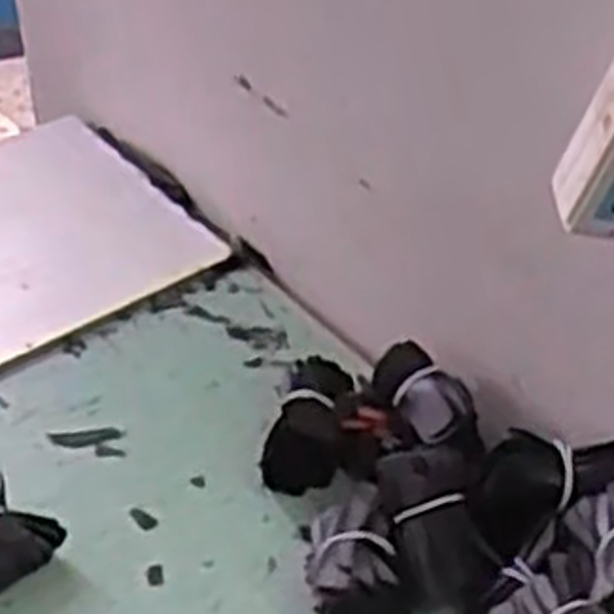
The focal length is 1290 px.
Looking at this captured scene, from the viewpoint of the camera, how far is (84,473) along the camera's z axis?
2.478ft

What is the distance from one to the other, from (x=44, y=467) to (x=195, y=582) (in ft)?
0.39

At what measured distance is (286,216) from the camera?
1.06 m

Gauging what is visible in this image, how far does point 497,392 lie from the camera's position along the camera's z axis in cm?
76.7

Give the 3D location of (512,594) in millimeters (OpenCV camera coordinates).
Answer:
(104, 144, 641)

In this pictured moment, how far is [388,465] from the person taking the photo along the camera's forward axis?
2.294 ft

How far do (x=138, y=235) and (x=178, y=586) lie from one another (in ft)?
0.97

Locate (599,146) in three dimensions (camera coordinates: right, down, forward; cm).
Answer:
(12.4, -6.8, 54.1)

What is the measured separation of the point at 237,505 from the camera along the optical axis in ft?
2.44

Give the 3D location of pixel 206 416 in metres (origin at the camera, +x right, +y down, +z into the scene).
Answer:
(-0.061, 0.068, 0.799)

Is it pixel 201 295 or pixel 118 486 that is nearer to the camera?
pixel 118 486

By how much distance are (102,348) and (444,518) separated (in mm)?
272

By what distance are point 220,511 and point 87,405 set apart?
0.12m

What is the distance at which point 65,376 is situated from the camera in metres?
0.81

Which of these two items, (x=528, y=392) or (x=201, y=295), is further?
(x=201, y=295)

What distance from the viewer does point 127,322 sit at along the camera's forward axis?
854mm

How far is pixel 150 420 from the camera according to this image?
793mm

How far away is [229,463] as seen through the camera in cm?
76.5

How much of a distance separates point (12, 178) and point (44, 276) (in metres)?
0.11

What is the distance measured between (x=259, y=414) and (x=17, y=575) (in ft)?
0.60
